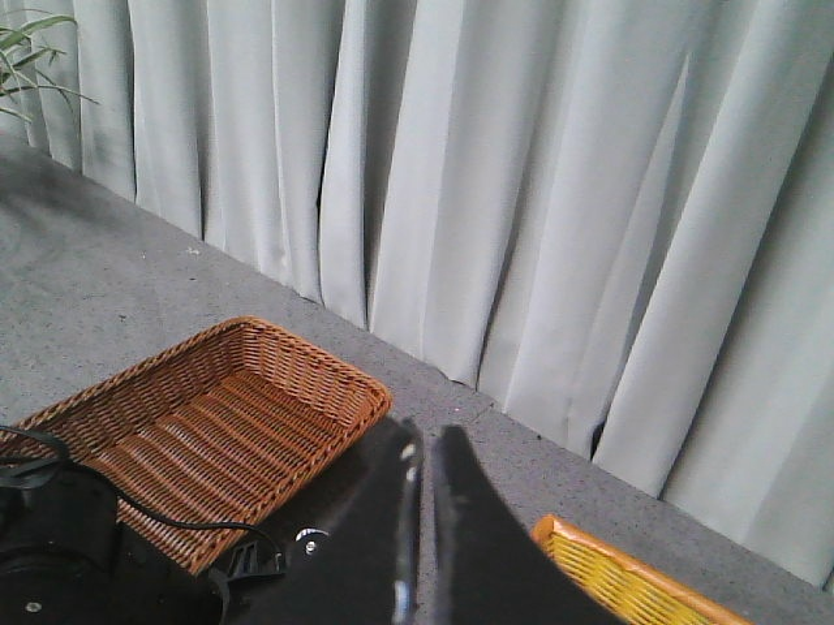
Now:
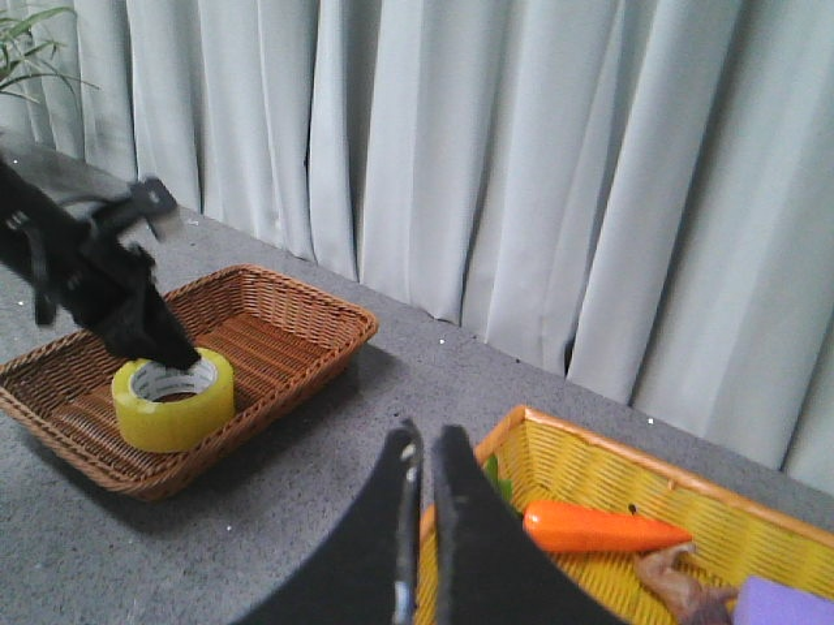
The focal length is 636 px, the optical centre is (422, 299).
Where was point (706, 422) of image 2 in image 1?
[746, 528]
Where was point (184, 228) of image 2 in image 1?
[184, 258]
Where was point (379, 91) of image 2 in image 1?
[402, 139]
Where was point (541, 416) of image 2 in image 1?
[572, 530]
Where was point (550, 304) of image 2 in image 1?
[580, 385]
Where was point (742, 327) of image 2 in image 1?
[797, 439]
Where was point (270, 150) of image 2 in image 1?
[279, 186]
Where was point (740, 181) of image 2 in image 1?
[807, 281]
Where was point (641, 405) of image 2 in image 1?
[673, 498]
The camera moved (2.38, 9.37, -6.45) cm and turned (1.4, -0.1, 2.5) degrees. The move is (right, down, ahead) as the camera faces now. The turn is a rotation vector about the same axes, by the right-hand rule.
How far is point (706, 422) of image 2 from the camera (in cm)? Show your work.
In image 1: (746, 528)
Lens distortion: small
Corrected for the turn = (746, 528) rotated by (-1.4, 0.1, -2.5) degrees = (760, 531)
Shift in y = 531 - 422 = 109 px
Pixels from centre = 531 - 299 = 232 px
Depth = (focal length * move down - pixels from centre * move ahead) / shift = (636 * 9.37 - 232 * (-6.45)) / 109 = (5959.32 - (-1496.4)) / 109 = 7455.72 / 109 = 68.4 cm
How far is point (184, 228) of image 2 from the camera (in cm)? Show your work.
In image 1: (184, 258)
Lens distortion: small
Corrected for the turn = (184, 258) rotated by (-1.4, 0.1, -2.5) degrees = (184, 284)
Shift in y = 284 - 228 = 56 px
Pixels from centre = 284 - 299 = -15 px
Depth = (focal length * move down - pixels from centre * move ahead) / shift = (636 * 9.37 - (-15) * (-6.45)) / 56 = (5959.32 - 96.75) / 56 = 5862.57 / 56 = 104.7 cm
